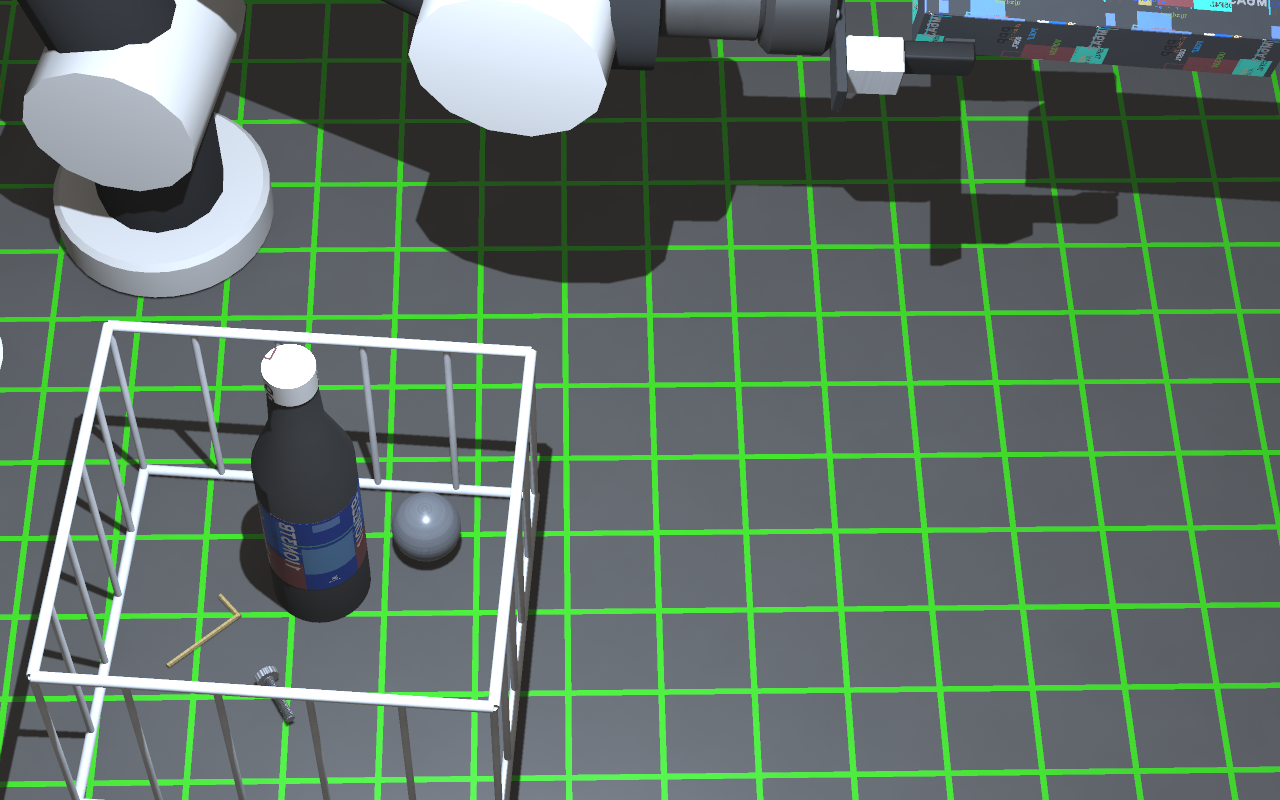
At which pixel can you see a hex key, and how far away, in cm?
[210,634], 160.6 cm

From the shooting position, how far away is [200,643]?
160.3 centimetres

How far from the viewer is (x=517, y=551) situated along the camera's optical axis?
5.051ft

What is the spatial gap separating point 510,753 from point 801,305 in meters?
0.387

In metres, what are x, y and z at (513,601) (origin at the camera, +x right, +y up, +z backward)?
(-0.072, -0.114, -1.496)

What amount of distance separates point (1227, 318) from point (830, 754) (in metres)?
0.428

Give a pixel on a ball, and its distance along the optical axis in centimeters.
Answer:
(426, 526), 160.9 centimeters

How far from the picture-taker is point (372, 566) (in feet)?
5.376

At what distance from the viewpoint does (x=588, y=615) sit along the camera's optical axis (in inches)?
63.86

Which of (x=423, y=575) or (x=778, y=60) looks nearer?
(x=423, y=575)

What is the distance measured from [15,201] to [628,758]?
58.9cm

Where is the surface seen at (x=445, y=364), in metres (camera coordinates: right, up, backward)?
(-0.114, 0.021, -1.550)

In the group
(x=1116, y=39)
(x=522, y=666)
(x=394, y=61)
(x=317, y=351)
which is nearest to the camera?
(x=1116, y=39)

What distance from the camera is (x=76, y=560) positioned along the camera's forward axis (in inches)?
58.65

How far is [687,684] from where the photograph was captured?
159.7 cm

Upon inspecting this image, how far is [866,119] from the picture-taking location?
1.851m

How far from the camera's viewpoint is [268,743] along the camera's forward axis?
1.569 m

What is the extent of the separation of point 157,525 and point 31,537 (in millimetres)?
78

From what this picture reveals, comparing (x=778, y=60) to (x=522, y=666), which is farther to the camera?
(x=778, y=60)
